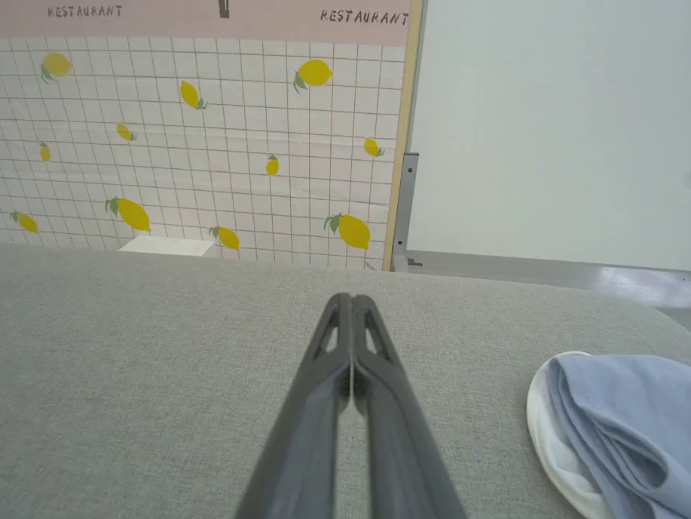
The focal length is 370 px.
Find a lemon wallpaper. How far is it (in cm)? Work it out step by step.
Location: (105, 140)
Opposite edges: (143, 36), (145, 234)
Apparent size = √((145 - 143)² + (234 - 36)²) = 198 px
Real size ≈ 48.0 cm
Distance from the camera = focal length × real size / apparent size = 370 × 48.0 / 198 = 89.7 cm
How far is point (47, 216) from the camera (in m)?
1.031
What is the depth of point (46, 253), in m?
0.459
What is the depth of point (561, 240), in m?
1.103
